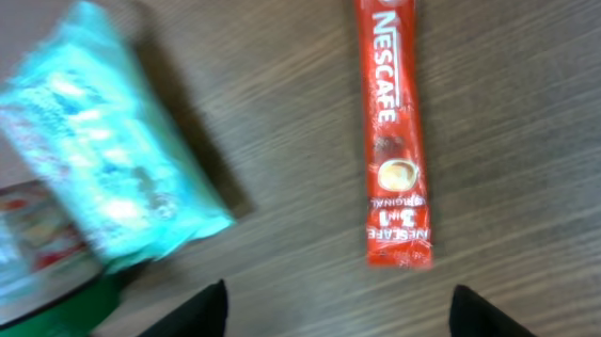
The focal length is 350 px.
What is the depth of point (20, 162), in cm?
21.4
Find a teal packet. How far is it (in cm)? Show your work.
Pixel: (89, 127)
Endpoints: (38, 46), (168, 253)
Apparent size = √((168 − 38)² + (253 − 46)²) = 244 px
Actual size ≈ 11.8 cm
Distance from the camera = focal length × actual size ÷ apparent size = 350 × 11.8 ÷ 244 = 16.9 cm
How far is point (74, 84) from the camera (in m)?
0.163
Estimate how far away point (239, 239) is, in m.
0.199
